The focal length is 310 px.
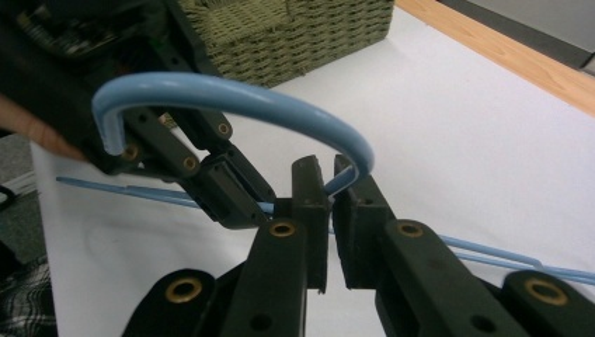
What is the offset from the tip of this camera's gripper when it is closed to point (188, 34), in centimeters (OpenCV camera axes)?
(-5.3, -6.1, 1.1)

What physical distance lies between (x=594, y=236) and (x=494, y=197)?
0.073 m

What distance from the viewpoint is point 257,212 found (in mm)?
139

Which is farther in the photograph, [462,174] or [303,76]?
[303,76]

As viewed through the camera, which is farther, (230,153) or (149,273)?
(149,273)

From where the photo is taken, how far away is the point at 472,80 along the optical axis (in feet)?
1.155

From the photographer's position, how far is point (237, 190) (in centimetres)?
13.3

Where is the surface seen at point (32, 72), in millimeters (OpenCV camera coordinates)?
(-79, -29, 91)

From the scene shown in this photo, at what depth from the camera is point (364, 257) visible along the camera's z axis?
0.260 ft

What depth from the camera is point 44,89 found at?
0.093m

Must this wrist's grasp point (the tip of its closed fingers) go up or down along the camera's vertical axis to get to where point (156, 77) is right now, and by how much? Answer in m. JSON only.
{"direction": "up", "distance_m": 0.021}

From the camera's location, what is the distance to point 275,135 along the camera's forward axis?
31.1cm

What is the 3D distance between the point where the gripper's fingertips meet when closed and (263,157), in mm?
187

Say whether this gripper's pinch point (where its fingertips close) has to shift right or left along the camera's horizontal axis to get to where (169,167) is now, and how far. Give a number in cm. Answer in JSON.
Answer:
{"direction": "left", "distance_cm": 5.8}

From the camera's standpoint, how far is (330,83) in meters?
0.355

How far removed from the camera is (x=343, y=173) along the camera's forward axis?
80 millimetres

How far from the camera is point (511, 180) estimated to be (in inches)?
10.74

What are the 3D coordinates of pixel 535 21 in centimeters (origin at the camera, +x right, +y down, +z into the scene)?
(114.1, -70.1, 144.9)

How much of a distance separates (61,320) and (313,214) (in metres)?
0.240

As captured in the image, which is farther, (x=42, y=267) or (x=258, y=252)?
(x=42, y=267)

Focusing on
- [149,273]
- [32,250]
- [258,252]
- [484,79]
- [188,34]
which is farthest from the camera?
[32,250]

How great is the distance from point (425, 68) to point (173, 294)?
0.387 metres

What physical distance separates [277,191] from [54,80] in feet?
0.638

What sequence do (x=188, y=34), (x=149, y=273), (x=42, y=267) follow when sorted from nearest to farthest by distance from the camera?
(x=188, y=34) < (x=149, y=273) < (x=42, y=267)

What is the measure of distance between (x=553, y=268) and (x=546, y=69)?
29.1 cm

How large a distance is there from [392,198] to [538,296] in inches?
8.49

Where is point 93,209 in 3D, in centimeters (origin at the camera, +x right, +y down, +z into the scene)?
(-17.9, 3.7, 26.6)
